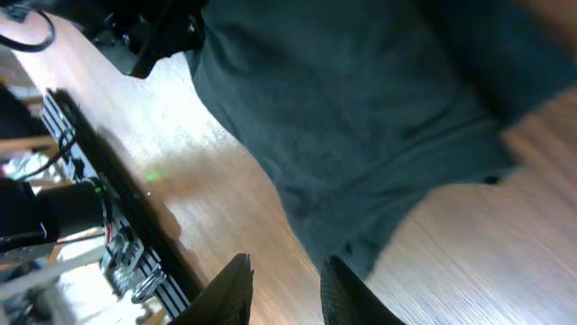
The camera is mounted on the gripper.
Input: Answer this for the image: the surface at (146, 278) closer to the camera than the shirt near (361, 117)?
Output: nope
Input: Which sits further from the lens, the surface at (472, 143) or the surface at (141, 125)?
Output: surface at (141, 125)
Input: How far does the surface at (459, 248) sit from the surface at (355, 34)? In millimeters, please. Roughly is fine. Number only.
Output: 152
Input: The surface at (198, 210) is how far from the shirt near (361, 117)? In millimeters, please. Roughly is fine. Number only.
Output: 212
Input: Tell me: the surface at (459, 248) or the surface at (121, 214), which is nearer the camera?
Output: surface at (459, 248)
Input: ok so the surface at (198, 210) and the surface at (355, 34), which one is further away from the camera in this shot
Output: surface at (198, 210)
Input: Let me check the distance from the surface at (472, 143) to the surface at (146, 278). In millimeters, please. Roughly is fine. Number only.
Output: 373
